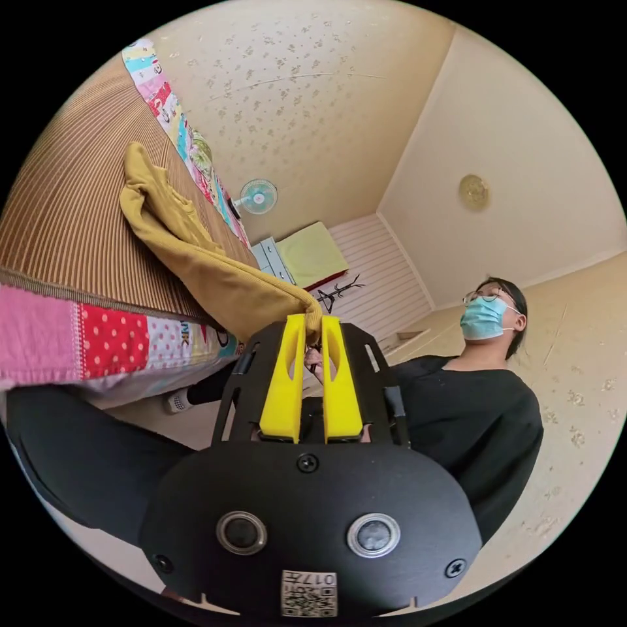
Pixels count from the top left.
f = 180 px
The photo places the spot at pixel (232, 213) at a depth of 1.50 m.
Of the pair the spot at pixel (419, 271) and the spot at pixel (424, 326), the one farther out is the spot at pixel (419, 271).
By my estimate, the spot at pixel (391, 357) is 2.04 m from the camera.
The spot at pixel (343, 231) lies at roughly 3.37 m from the camera.
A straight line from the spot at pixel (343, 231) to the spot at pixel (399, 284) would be 1.50 m long.
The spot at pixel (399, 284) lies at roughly 3.32 m from the camera.
